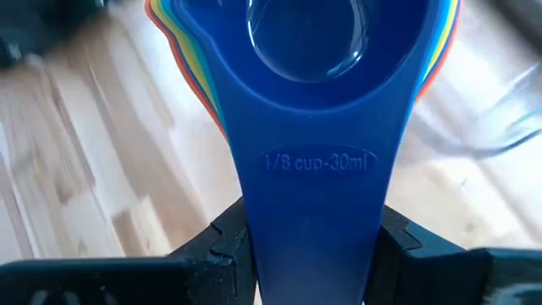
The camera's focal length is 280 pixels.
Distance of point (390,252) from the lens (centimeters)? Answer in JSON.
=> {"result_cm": 6.5}
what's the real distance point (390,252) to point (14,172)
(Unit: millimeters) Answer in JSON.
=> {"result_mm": 384}
